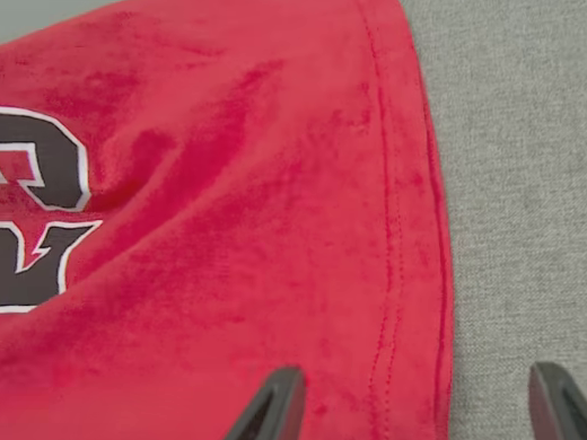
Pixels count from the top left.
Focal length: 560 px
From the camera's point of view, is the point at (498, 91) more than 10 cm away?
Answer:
yes
